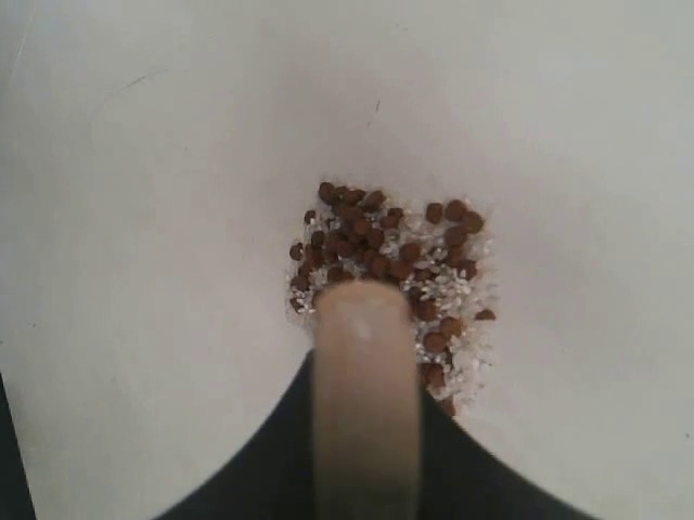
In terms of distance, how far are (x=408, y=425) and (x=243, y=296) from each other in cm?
20.7

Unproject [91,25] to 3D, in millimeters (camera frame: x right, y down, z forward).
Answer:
(-230, -194, 489)

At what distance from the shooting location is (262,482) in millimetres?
69

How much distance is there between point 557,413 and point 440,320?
0.048 meters

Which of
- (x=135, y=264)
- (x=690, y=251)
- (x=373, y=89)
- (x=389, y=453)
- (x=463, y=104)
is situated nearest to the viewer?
(x=389, y=453)

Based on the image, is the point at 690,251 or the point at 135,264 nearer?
the point at 690,251

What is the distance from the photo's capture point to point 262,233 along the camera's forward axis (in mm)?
276

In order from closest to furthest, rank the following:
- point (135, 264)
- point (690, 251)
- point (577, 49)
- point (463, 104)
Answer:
1. point (690, 251)
2. point (577, 49)
3. point (463, 104)
4. point (135, 264)

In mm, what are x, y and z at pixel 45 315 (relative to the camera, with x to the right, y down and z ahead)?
(-268, 68, 482)

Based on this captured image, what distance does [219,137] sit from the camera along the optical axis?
317 mm

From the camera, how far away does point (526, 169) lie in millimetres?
181

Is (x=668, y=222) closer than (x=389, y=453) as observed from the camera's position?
No

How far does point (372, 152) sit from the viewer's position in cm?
23.0

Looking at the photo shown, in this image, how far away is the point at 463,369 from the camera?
0.608ft

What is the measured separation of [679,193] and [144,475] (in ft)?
1.050

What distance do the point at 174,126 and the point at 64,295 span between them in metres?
0.200

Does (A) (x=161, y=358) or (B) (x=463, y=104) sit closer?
(B) (x=463, y=104)

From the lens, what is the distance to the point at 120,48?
0.438 meters

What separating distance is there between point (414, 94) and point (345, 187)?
0.050 metres

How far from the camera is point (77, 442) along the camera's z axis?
0.403 m

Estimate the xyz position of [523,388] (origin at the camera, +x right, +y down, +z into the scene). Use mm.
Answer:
(57, 47, 171)

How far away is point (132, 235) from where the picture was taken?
38.2 cm

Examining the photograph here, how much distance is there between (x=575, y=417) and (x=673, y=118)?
3.57 inches
